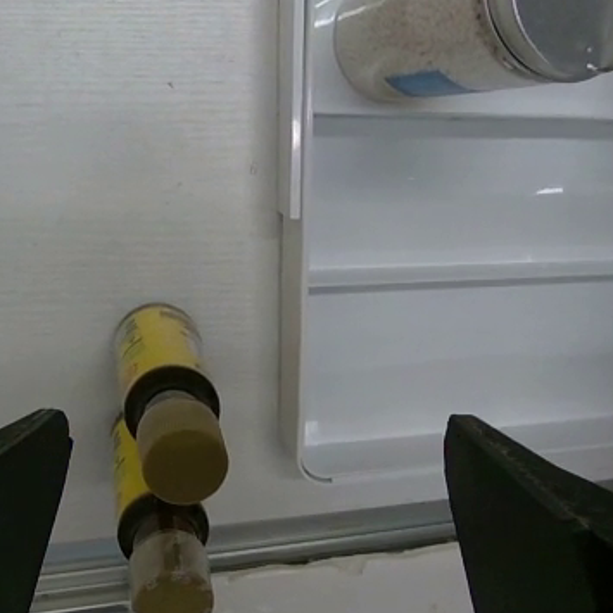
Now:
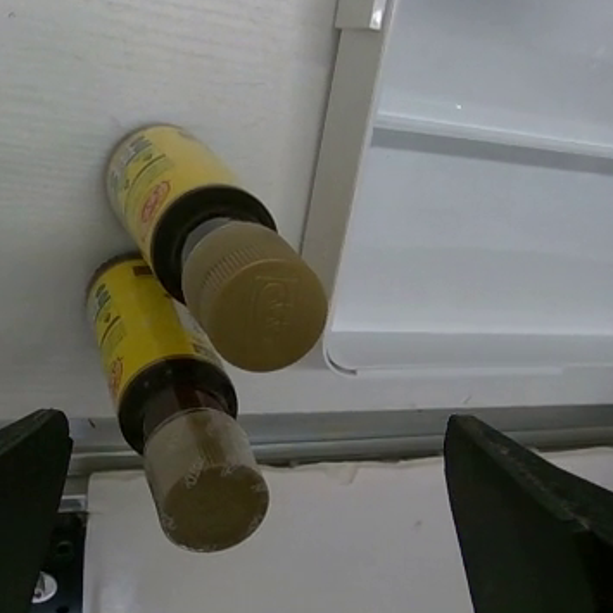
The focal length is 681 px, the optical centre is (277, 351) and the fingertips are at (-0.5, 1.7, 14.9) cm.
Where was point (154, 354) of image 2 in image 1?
[142, 488]
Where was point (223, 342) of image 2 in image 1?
[156, 487]
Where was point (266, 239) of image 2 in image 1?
[188, 409]
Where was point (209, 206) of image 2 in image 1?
[162, 382]
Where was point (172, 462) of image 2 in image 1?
[142, 571]
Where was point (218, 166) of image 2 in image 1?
[180, 342]
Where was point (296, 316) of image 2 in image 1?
[206, 463]
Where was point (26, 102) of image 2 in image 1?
[51, 303]
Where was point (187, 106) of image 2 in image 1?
[173, 285]
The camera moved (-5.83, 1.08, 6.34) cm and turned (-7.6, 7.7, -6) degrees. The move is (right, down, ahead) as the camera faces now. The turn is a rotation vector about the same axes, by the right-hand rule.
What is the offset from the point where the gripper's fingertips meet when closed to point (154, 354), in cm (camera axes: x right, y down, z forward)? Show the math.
Match in image 1: (142, 488)
Lens distortion: small
Corrected for the turn = (142, 488) rotated by (7.6, -7.7, 6) degrees = (37, 379)
Parallax in x = 37 − 154 = -117 px
Pixels from centre = 37 − 277 = -240 px
Depth = (focal length × move right − pixels from centre × move ahead) / parallax = (681 × (-5.83) − (-240) × 6.34) / (-117) = (-3970.23 − (-1521.6)) / (-117) = -2448.63 / (-117) = 20.9 cm
Right of the camera = (x − centre x) × depth / focal length = (154 − 277) × 20.9 / 681 = -3.8 cm
Down from the camera = (y − centre y) × depth / focal length = (354 − 351) × 20.9 / 681 = 0.1 cm
From the fingertips = (right, down, depth) − fingertips = (-3.8, 0.1, 20.9) − (-0.5, 1.7, 14.9) = (-3.3, -1.6, 6.0) cm
Between the fingers? no
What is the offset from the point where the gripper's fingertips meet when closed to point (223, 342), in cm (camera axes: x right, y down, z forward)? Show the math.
Match in image 1: (156, 487)
Lens distortion: small
Corrected for the turn = (156, 487) rotated by (7.6, -7.7, 6) degrees = (52, 380)
Parallax in x = 52 − 223 = -171 px
Pixels from centre = 52 − 277 = -225 px
Depth = (focal length × move right − pixels from centre × move ahead) / parallax = (681 × (-5.83) − (-225) × 6.34) / (-171) = (-3970.23 − (-1426.5)) / (-171) = -2543.73 / (-171) = 14.9 cm
Right of the camera = (x − centre x) × depth / focal length = (223 − 277) × 14.9 / 681 = -1.2 cm
Down from the camera = (y − centre y) × depth / focal length = (342 − 351) × 14.9 / 681 = -0.2 cm
From the fingertips = (right, down, depth) − fingertips = (-1.2, -0.2, 14.9) − (-0.5, 1.7, 14.9) = (-0.7, -1.9, 0.0) cm
Between the fingers? maybe
